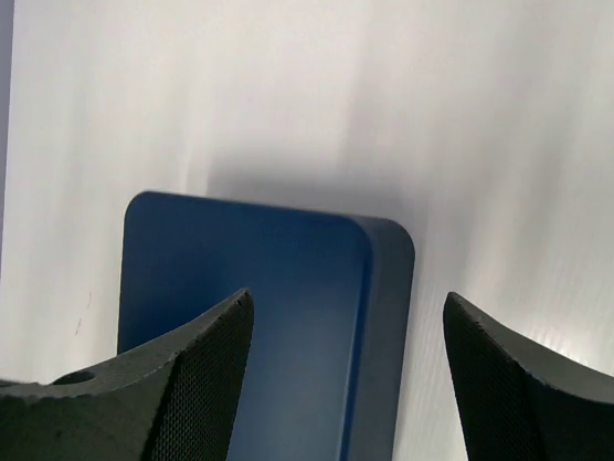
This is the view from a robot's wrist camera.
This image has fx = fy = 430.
To line the gripper up with the tin at pixel (265, 339), it needs to move 2 inches to the left.
